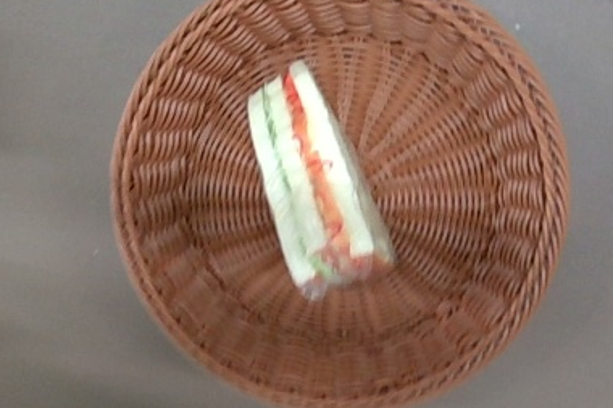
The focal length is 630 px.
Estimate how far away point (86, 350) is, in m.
0.50
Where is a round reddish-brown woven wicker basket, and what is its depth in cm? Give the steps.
Pixel: (442, 105)
Endpoints: (152, 60), (532, 313)
Span in the image = √((532 − 152)² + (313 − 60)²) = 457 px
Physical span ≈ 28.8 cm
Distance from the camera = focal length × physical span / span in the image = 630 × 28.8 / 457 = 39.7 cm
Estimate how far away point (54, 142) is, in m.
0.45
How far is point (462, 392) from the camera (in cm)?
49.0
